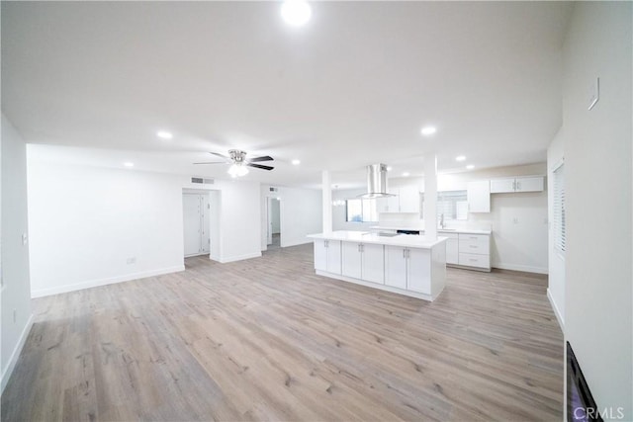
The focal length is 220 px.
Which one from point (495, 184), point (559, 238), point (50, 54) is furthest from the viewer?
point (495, 184)

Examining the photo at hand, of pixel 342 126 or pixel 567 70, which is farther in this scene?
pixel 342 126

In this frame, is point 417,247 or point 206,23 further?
point 417,247

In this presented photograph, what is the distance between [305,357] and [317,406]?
1.96ft

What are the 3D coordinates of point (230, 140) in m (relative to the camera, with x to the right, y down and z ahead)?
(-1.20, -0.98, 3.09)

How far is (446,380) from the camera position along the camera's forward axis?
1.93 meters

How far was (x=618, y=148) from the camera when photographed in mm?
768

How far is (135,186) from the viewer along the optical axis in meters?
5.23

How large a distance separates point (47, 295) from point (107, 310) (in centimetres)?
193

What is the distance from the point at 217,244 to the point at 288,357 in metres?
5.53

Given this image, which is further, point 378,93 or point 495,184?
point 495,184

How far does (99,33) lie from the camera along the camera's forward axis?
1.22 meters

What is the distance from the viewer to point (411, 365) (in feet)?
6.98

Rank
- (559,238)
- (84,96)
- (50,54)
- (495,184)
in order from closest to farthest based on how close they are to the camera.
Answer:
(50,54) → (84,96) → (559,238) → (495,184)

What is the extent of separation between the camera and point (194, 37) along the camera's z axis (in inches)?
49.8

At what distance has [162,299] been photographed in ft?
12.8

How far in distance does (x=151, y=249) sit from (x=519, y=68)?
7.03m

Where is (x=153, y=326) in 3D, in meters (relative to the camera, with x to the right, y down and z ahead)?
(-2.18, 1.55, 2.96)

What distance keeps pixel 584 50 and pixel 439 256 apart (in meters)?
3.44

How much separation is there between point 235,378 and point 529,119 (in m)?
4.10

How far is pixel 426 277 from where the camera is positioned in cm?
360

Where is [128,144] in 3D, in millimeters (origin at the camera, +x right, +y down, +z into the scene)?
(-2752, -968, 3227)

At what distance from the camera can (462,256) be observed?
5.52m
